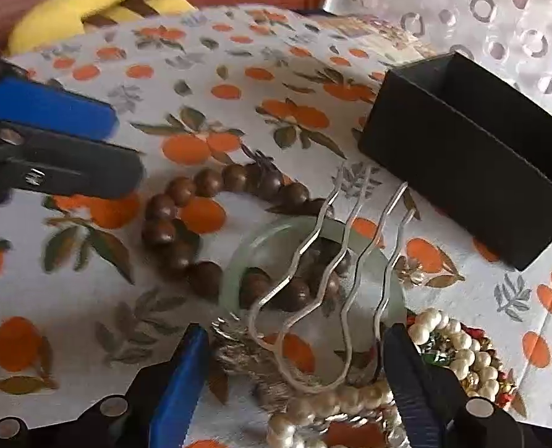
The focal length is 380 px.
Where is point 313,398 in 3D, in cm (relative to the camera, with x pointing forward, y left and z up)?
(10.1, -1.0, -5.0)

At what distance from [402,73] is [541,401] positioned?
0.629 ft

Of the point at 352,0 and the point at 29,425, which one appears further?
the point at 352,0

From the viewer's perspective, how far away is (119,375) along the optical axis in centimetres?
11.4

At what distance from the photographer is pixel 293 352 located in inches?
5.28

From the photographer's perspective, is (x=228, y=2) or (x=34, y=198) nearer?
(x=34, y=198)

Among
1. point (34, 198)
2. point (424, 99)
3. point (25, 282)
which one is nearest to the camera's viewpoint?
point (25, 282)

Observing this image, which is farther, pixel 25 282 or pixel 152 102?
pixel 152 102

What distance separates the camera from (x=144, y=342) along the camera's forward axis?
0.408 feet

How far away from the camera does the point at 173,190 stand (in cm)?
16.3

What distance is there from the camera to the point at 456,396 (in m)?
0.076

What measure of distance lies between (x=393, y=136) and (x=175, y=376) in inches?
6.86

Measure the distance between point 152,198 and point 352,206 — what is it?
9.9cm

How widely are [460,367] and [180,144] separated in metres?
0.173

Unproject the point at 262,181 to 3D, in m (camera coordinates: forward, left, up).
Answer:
(0.178, 0.006, 0.020)

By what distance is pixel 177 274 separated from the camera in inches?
5.70

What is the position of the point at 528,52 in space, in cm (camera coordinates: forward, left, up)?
(150.1, -128.4, 90.5)

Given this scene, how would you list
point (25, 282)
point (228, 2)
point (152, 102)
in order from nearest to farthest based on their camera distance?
point (25, 282) → point (152, 102) → point (228, 2)

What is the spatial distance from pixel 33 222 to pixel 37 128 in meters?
0.074

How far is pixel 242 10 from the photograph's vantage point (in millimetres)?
382

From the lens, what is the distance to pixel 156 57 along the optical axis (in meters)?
0.267

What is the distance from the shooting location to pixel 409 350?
9.6cm
